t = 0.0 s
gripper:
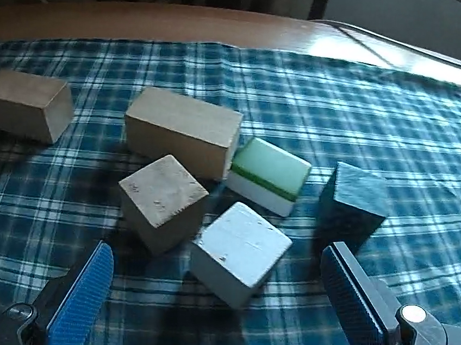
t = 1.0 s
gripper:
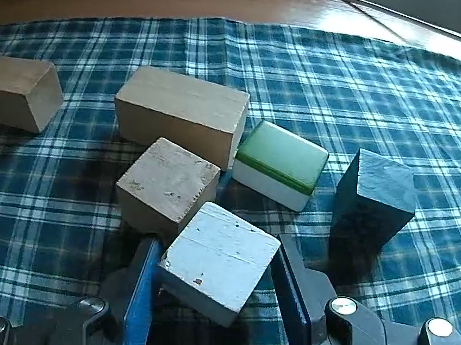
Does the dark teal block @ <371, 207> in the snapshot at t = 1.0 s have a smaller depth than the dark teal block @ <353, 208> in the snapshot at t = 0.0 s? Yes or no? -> Yes
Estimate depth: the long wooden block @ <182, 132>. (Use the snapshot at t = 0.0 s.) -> 17.2 cm
